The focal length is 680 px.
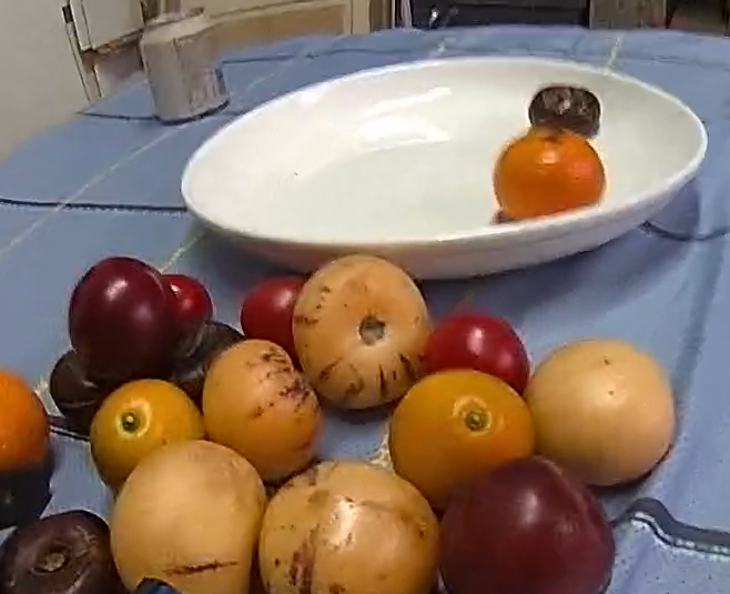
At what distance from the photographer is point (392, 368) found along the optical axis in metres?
0.21

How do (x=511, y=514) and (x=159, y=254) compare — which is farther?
(x=159, y=254)

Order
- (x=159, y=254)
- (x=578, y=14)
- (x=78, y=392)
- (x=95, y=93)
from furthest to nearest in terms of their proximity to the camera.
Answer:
(x=95, y=93)
(x=578, y=14)
(x=159, y=254)
(x=78, y=392)

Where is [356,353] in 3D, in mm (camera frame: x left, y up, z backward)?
(3, -17, -206)

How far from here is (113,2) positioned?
1535mm

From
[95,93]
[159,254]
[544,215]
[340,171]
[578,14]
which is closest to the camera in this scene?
[544,215]

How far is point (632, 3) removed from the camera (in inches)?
48.69

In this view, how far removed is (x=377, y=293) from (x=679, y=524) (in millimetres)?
112

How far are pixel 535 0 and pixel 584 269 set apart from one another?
1249 mm

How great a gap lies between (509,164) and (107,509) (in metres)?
0.20

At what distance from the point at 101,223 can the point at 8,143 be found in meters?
1.24

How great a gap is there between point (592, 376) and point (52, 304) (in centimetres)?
27.0

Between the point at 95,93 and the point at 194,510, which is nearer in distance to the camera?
the point at 194,510

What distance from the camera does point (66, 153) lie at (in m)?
0.54

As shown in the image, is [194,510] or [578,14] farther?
[578,14]

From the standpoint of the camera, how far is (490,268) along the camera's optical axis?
243 mm

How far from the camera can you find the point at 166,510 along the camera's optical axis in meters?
0.15

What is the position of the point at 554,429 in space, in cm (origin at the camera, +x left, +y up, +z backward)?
(-4.9, -3.4, -17.1)

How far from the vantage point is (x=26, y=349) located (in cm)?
29.6

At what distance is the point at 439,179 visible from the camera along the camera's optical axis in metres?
0.34

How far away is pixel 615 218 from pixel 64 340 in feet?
0.79

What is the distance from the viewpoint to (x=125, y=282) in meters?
0.21

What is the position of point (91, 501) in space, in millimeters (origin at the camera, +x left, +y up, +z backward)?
(92, -64, -206)
